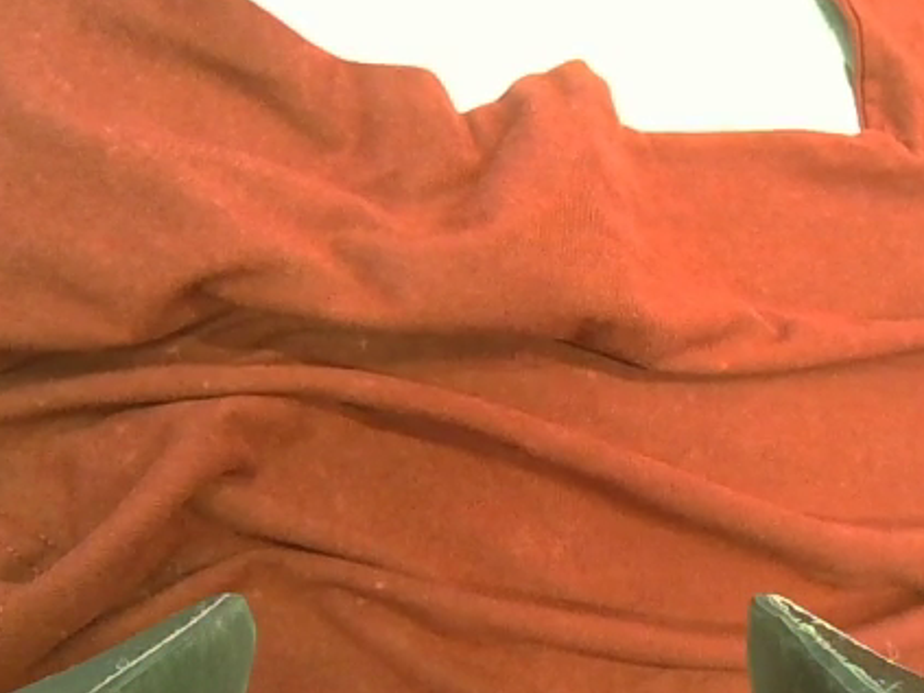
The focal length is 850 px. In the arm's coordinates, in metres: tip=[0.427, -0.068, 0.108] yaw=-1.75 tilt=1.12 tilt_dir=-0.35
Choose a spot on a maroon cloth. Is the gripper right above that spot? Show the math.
Maroon cloth: pixel (507, 388)
Going straight down, the gripper lands at: (394, 639)
Error right in the picture ≈ 0.030 m
Error up in the picture ≈ 0.075 m
Picture right, in the arm's axes = (cos(yaw), sin(yaw)) = (cos(-1.75), sin(-1.75)) = (-0.178, -0.984)
Picture up, in the arm's axes = (-sin(yaw), cos(yaw)) = (0.984, -0.178)
Move = error right × picture right + error up × picture up = 0.030 × (-0.178, -0.984) + 0.075 × (0.984, -0.178) = (0.068, -0.043) m
Goal = tip + move = (0.427, -0.068) + (0.068, -0.043) = (0.495, -0.111) m
Distance to move = √(0.068² + (-0.043)²) = 0.080 m
Lined up (within 0.02 m)? 0.080 ≥ 0.02, so no
